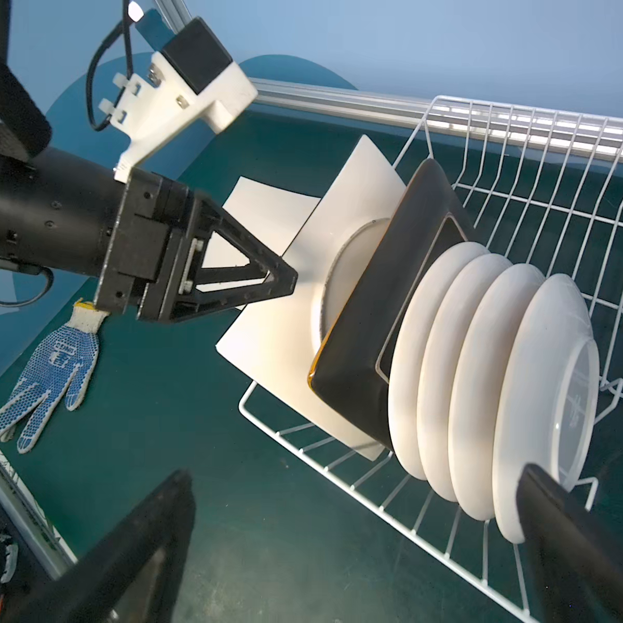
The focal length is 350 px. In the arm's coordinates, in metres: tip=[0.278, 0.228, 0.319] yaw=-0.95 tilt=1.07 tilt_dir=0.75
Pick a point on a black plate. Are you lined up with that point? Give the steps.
Black plate: pixel (433, 224)
Spot straight below the gripper: (414, 518)
Gap right in the image ≈ 0.046 m
Gap up in the image ≈ 0.178 m
Image right, in the arm's axes = (cos(yaw), sin(yaw)) = (cos(-0.95), sin(-0.95)) = (0.582, -0.813)
Image up, in the arm's axes = (-sin(yaw), cos(yaw)) = (0.813, 0.582)
Move = gap right · image right + gap up · image up = 0.046 · (0.582, -0.813) + 0.178 · (0.813, 0.582) = (0.171, 0.066) m
Target = tip + move = (0.278, 0.228) + (0.171, 0.066) = (0.449, 0.294) m
Distance to move = √(0.171² + 0.066²) = 0.183 m
Lined up (within 0.02 m)? 0.183 ≥ 0.02, so no
